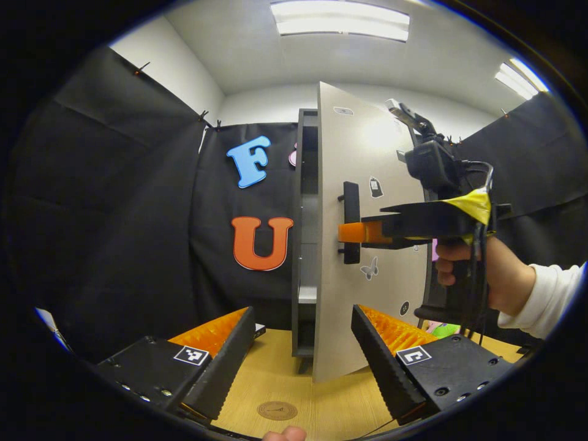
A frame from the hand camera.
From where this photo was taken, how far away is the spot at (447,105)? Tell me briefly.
136.6 centimetres, roughly.
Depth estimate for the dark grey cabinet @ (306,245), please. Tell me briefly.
Looks like 69.4 centimetres.
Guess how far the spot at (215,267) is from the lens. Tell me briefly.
Somewhere near 88.6 centimetres.
